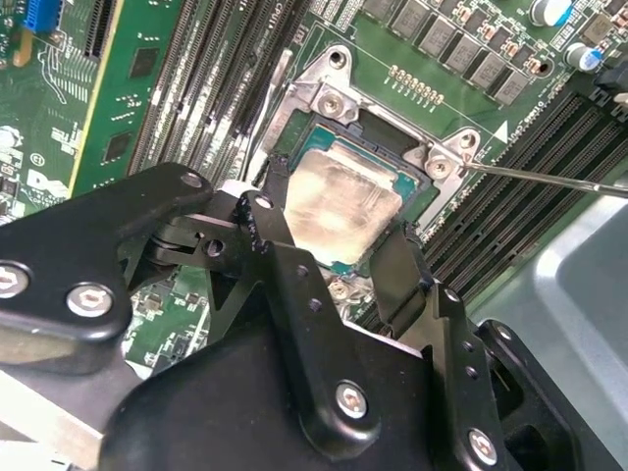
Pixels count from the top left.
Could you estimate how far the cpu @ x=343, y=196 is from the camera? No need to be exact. 15 cm
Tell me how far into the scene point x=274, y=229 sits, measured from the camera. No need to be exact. 10 cm
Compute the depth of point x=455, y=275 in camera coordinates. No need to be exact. 18 cm
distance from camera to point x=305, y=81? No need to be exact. 13 cm
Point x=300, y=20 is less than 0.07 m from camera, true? No
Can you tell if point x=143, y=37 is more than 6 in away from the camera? No
